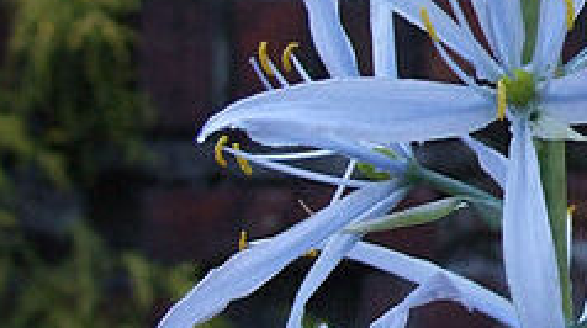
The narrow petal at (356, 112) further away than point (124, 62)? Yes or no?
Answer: No.
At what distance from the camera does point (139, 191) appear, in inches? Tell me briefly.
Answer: 28.6 inches.
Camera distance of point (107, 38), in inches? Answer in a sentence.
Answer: I'd estimate 28.0 inches.
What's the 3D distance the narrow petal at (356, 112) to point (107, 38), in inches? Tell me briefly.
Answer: Close to 17.3 inches.
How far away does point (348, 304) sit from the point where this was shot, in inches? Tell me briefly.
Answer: 27.9 inches, roughly.
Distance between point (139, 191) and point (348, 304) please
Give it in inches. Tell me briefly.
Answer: Roughly 3.2 inches.
